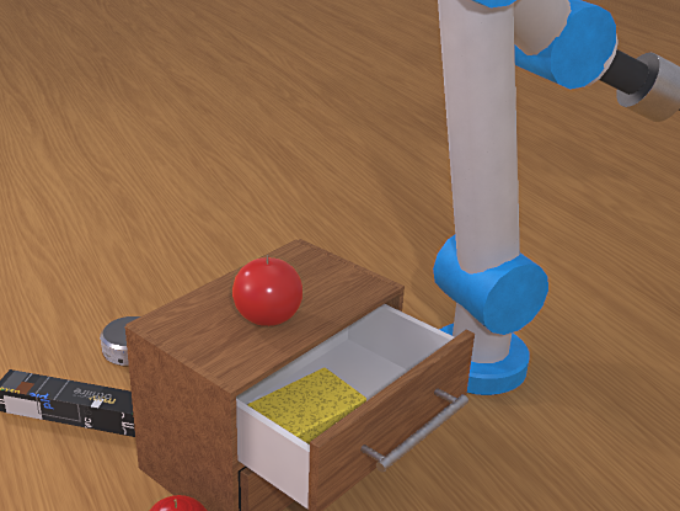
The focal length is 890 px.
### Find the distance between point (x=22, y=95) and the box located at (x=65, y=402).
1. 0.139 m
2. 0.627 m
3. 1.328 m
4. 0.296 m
3. 1.328 m

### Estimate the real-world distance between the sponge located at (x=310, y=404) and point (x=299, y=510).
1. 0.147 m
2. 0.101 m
1. 0.147 m

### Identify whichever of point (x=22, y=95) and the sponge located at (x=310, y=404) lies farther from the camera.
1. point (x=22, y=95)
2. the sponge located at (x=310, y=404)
1. point (x=22, y=95)

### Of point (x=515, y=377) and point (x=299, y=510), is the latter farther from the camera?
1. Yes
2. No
2. No

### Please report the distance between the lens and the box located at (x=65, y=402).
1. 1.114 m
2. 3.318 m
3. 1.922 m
1. 1.114 m

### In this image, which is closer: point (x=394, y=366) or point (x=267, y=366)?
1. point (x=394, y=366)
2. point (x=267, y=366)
2. point (x=267, y=366)

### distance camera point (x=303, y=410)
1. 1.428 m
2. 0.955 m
2. 0.955 m

